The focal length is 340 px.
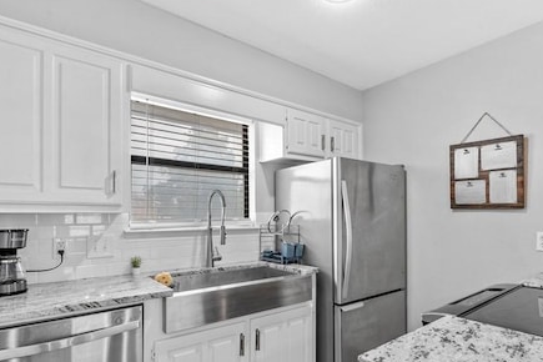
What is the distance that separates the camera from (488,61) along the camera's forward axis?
239 cm

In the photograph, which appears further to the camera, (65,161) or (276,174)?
(276,174)

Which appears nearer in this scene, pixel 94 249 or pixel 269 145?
pixel 94 249

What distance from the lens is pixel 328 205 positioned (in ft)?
7.77

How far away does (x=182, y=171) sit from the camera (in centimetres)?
260

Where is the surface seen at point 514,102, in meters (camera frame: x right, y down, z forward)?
(1.68, -0.54, 2.21)

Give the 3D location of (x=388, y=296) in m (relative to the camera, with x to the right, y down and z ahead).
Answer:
(0.94, 0.93, 2.56)

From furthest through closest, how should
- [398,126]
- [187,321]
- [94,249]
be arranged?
[398,126] → [94,249] → [187,321]

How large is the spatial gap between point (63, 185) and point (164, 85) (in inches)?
33.7

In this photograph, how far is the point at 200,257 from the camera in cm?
247

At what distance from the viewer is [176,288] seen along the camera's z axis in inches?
84.5

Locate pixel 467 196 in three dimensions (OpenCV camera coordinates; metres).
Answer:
(1.47, 0.12, 2.39)

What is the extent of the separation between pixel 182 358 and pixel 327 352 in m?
1.03

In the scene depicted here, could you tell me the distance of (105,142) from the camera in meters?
1.98

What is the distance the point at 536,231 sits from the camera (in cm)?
199

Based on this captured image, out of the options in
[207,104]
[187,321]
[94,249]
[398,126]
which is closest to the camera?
[187,321]

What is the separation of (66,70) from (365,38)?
1836 mm

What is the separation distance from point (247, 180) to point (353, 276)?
1166 millimetres

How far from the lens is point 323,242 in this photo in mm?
2390

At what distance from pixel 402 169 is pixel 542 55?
1.21 metres

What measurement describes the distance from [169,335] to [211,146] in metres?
1.45

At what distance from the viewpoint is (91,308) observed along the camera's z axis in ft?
5.01

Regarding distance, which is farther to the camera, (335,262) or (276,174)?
(276,174)
